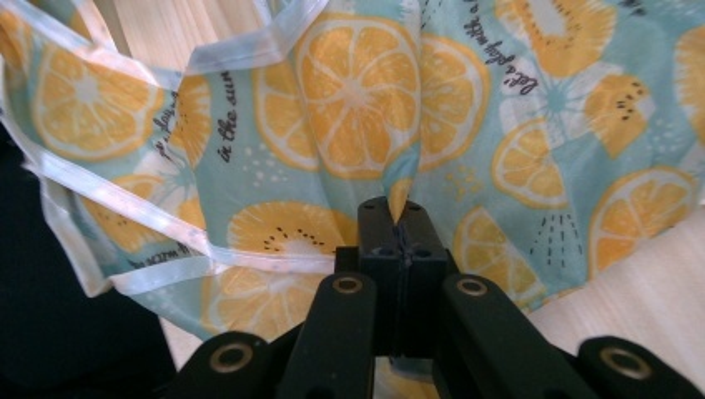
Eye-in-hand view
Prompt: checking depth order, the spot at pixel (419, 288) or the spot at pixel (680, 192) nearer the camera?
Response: That would be the spot at pixel (419, 288).

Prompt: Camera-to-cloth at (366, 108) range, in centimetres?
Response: Maybe 12.3 cm.

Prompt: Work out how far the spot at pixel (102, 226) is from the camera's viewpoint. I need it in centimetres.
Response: Somewhere near 15.5 cm.

